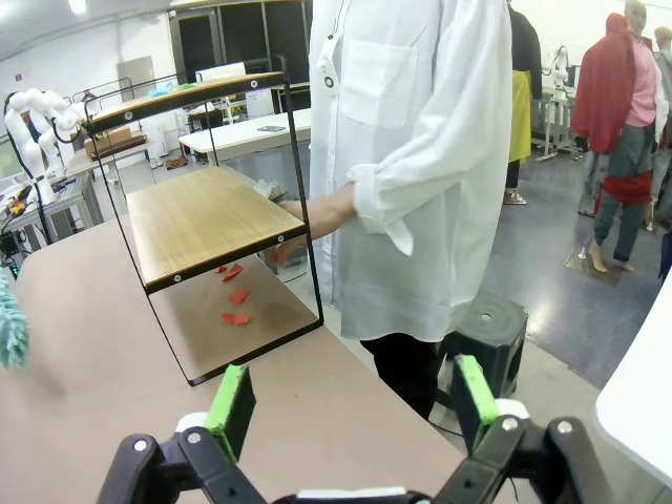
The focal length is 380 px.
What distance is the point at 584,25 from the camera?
3.051m

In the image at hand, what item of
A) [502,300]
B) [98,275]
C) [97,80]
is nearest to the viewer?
[98,275]

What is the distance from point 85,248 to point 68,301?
27.1 cm

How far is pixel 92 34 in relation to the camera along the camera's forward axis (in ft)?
13.665

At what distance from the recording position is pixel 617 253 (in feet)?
6.111

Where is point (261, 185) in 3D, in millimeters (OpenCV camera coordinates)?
(-452, -460, 2225)

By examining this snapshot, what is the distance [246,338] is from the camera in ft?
1.735

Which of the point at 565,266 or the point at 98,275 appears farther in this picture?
the point at 565,266

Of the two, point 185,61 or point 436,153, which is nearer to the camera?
point 436,153

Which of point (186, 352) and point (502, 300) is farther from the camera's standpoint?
point (502, 300)

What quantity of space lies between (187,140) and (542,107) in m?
3.933

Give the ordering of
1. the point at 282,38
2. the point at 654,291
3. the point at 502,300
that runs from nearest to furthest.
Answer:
the point at 502,300 → the point at 654,291 → the point at 282,38

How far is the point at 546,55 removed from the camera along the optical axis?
3.503 m

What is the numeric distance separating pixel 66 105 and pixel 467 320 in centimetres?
255.7

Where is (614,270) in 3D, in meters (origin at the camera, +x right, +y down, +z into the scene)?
(1.721, 0.055, 1.897)

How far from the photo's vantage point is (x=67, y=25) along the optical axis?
3.840 meters

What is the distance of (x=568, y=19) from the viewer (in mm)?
3154

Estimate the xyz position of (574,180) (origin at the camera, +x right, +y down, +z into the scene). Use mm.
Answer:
(2379, -814, 3201)

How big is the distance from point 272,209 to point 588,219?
2843 millimetres

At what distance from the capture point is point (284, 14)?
18.760 feet

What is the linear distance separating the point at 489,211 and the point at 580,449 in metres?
0.492

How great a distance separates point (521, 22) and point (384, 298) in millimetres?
2480

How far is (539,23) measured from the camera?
134.84 inches
